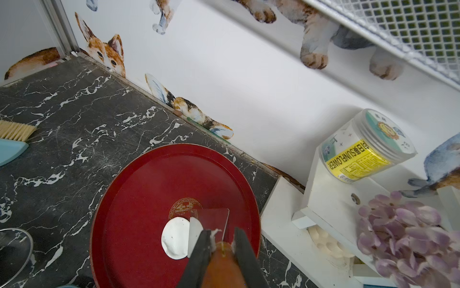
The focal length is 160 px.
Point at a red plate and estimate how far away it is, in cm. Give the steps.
Location: (139, 194)
Edge pixels: (94, 215), (259, 215)
Size in pixels = 259 - 94 = 165 px
Physical size ≈ 30.8 cm
Distance = focal length * physical size / size in pixels = 160 * 30.8 / 165 = 29.9 cm
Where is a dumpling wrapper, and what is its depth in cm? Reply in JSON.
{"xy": [174, 236], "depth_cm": 30.3}
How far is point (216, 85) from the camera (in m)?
0.391
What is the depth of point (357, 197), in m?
0.269
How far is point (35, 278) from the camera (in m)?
0.229
